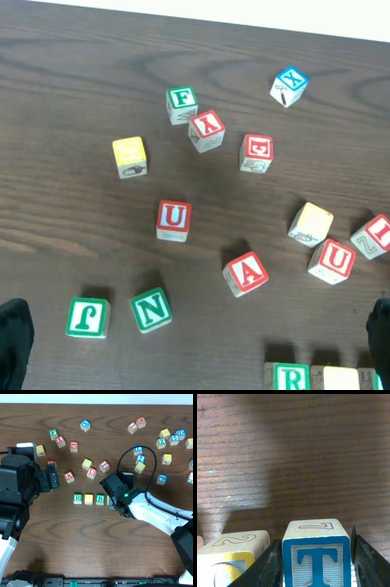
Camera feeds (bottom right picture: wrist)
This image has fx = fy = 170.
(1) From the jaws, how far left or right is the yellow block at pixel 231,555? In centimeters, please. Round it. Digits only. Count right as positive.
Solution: -4
